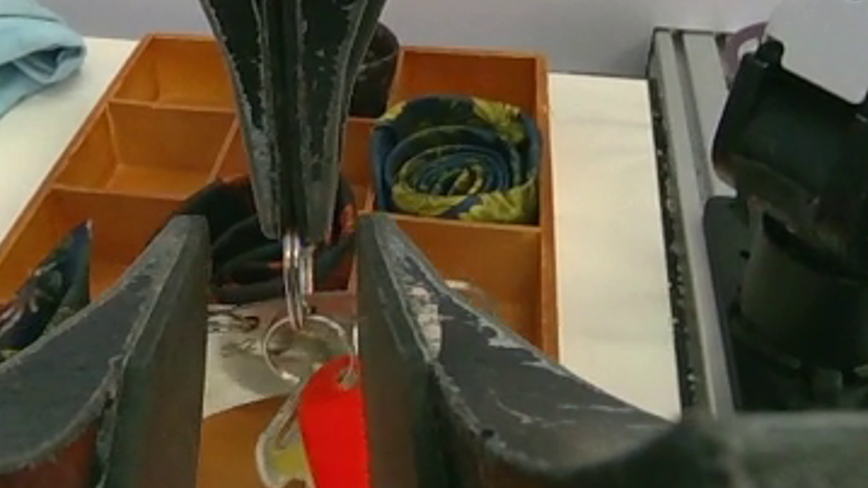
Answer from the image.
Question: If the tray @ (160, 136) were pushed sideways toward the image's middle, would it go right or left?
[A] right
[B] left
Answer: A

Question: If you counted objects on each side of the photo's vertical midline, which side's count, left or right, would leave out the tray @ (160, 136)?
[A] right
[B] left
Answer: A

